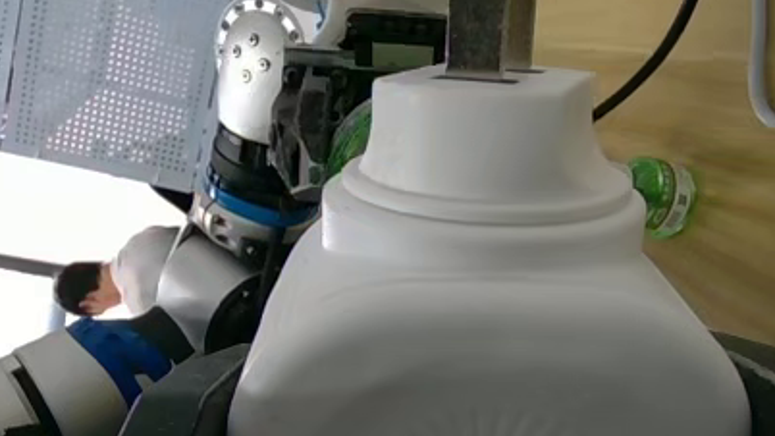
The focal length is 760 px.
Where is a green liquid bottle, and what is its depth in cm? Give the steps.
Pixel: (664, 184)
Opposite edges: (657, 159), (678, 232)
Size in pixels = sqrt((678 - 657)^2 + (232 - 159)^2) = 76 px
Physical size: about 4.4 cm
Distance from the camera = focal length * physical size / size in pixels = 760 * 4.4 / 76 = 44.0 cm
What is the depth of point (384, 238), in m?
0.079
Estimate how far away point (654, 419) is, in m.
0.076
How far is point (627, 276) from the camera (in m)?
0.079
